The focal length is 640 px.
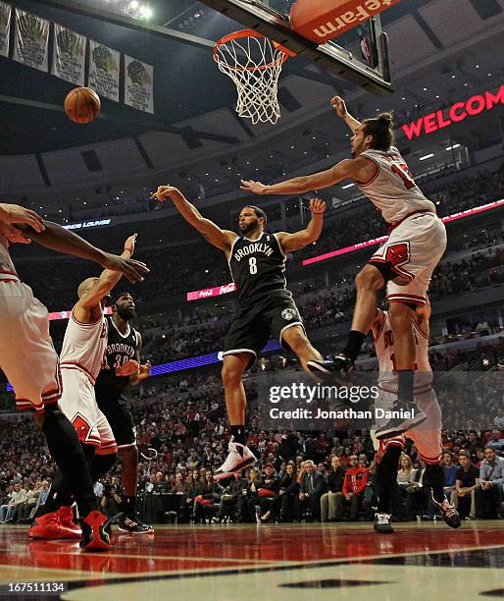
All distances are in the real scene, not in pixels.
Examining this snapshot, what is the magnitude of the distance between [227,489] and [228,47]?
320 inches

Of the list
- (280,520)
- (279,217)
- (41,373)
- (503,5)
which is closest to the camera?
(41,373)

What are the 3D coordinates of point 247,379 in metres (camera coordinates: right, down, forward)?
(-0.17, 2.97, 23.94)

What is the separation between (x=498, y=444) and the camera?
39.2 feet

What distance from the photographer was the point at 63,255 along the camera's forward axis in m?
34.2

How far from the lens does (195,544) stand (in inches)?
155

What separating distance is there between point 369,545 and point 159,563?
125 cm

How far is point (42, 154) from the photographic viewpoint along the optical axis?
108 feet

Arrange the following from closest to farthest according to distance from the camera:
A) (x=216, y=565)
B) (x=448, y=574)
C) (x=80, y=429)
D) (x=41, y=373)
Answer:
(x=448, y=574), (x=216, y=565), (x=41, y=373), (x=80, y=429)

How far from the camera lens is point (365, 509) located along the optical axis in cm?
1037

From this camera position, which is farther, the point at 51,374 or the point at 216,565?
the point at 51,374

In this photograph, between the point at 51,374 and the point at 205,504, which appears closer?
the point at 51,374

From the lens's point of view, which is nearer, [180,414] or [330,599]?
[330,599]

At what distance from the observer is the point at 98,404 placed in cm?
592

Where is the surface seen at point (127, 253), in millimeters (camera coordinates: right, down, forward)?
(-1031, -387, 5289)

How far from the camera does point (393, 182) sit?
4.66 meters

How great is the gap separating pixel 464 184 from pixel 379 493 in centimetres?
2332

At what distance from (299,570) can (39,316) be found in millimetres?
1845

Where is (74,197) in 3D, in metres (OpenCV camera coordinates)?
(-9.59, -5.52, 34.28)

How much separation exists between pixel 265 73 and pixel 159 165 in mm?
22177

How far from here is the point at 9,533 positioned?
695 centimetres

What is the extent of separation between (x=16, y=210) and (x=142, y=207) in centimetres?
3082

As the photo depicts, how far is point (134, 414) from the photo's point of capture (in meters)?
28.8
